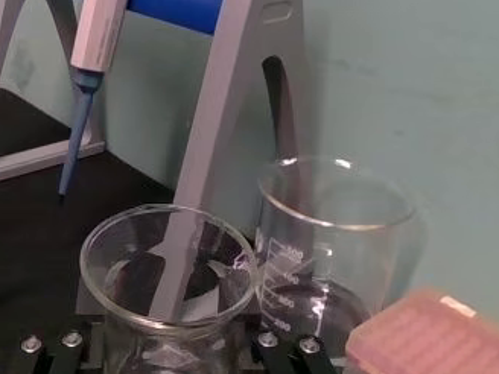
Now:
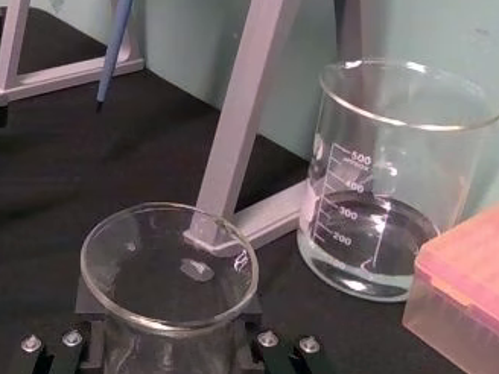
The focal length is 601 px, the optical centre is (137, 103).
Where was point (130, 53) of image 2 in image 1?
[91, 137]
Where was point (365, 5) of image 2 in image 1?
[297, 110]
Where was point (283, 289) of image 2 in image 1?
hidden
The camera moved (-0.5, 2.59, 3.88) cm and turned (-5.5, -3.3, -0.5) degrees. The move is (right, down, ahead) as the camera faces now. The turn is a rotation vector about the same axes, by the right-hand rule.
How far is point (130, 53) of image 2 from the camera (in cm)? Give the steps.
Match in image 1: (91, 137)
Lens distortion: small
Corrected for the turn = (91, 137) rotated by (5.5, 3.3, 0.5) degrees = (126, 79)
Disparity in y = 79 - 53 = 26 px
Pixels from centre = 79 - 103 = -24 px
Depth = (focal length * move down - pixels from centre * move ahead) / disparity = (601 * 2.59 - (-24) * 3.88) / 26 = (1556.59 - (-93.12)) / 26 = 1649.71 / 26 = 63.5 cm
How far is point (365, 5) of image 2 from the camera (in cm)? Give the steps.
Match in image 1: (297, 110)
Lens distortion: small
Corrected for the turn = (297, 110) rotated by (5.5, 3.3, 0.5) degrees = (336, 53)
Disparity in y = 53 - 5 = 48 px
Pixels from centre = 53 - 103 = -50 px
Depth = (focal length * move down - pixels from centre * move ahead) / disparity = (601 * 2.59 - (-50) * 3.88) / 48 = (1556.59 - (-194)) / 48 = 1750.59 / 48 = 36.5 cm
